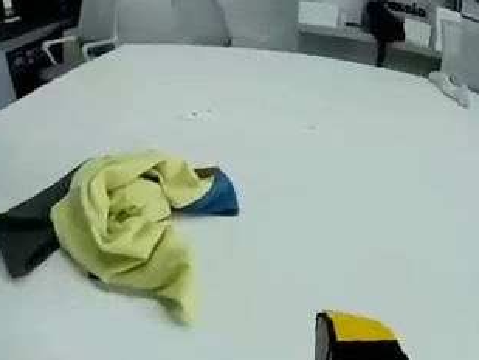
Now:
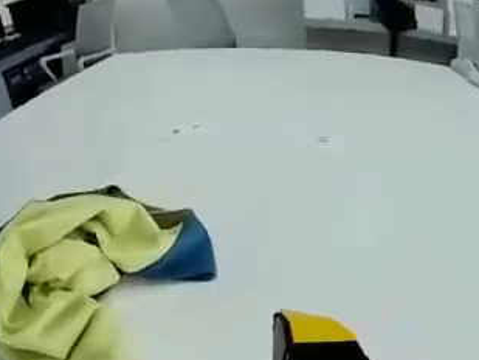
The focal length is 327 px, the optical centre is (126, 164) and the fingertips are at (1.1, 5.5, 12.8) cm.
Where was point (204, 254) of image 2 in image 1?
[230, 197]
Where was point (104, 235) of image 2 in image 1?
[162, 179]
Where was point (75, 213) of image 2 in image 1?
[143, 161]
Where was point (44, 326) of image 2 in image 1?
[132, 236]
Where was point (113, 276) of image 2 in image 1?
[167, 210]
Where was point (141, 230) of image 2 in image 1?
[186, 178]
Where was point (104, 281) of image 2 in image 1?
[163, 212]
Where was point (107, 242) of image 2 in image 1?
[164, 185]
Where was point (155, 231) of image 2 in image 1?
[196, 180]
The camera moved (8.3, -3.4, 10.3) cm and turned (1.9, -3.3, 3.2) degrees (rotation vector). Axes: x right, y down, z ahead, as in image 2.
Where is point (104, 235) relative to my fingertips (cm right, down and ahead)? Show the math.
In image 1: (162, 179)
Lens distortion: small
With the camera's turn undone = (162, 179) rotated by (-1.9, 3.3, -3.2) degrees = (182, 187)
Disparity in x = 182 - 104 = 78 px
Pixels from centre = 182 - 126 = 56 px
Depth = (focal length * move right - pixels from centre * move ahead) / disparity = (327 * 8.3 - 56 * 10.3) / 78 = (2714.1 - 576.8) / 78 = 2137.3 / 78 = 27.4 cm
Right of the camera = (x - centre x) * depth / focal length = (104 - 126) * 27.4 / 327 = -1.8 cm
Down from the camera = (y - centre y) * depth / focal length = (235 - 164) * 27.4 / 327 = 5.9 cm
From the fingertips = (right, down, depth) - fingertips = (-1.8, 5.9, 27.4) - (1.1, 5.5, 12.8) = (-2.9, 0.4, 14.6) cm
If I closed now, would that point be between the fingertips? no
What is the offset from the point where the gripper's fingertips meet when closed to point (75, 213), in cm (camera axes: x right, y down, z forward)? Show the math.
In image 1: (143, 161)
Lens distortion: small
With the camera's turn undone = (143, 161) rotated by (-1.9, 3.3, -3.2) degrees = (162, 170)
Disparity in x = 162 - 75 = 87 px
Pixels from centre = 162 - 126 = 36 px
Depth = (focal length * move right - pixels from centre * move ahead) / disparity = (327 * 8.3 - 36 * 10.3) / 87 = (2714.1 - 370.8) / 87 = 2343.3 / 87 = 26.9 cm
Right of the camera = (x - centre x) * depth / focal length = (75 - 126) * 26.9 / 327 = -4.2 cm
Down from the camera = (y - centre y) * depth / focal length = (213 - 164) * 26.9 / 327 = 4.0 cm
From the fingertips = (right, down, depth) - fingertips = (-4.2, 4.0, 26.9) - (1.1, 5.5, 12.8) = (-5.3, -1.5, 14.1) cm
If I closed now, would that point be between the fingertips? no
